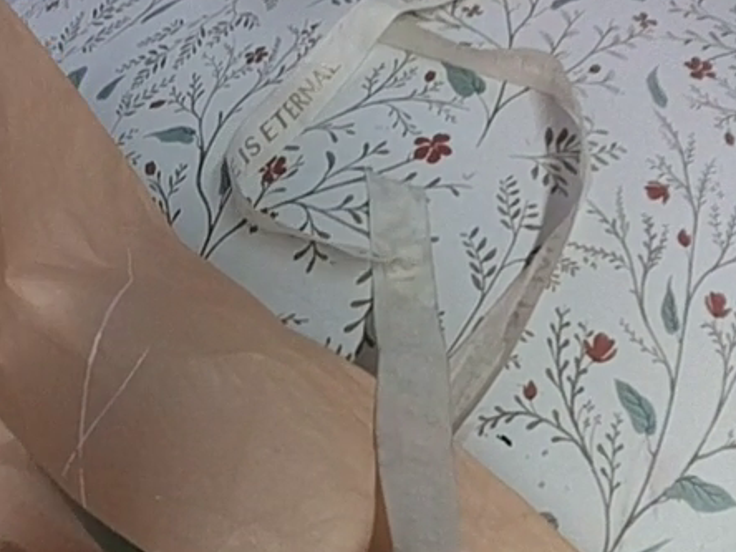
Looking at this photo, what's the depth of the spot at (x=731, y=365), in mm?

187 mm.

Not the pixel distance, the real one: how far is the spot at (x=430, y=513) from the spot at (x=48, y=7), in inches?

19.1 in.

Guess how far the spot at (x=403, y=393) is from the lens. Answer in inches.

7.1 in.

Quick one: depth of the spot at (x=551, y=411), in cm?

19.0 cm.

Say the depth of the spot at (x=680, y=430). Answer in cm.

17.9 cm.

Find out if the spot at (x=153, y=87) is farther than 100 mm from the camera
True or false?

True.

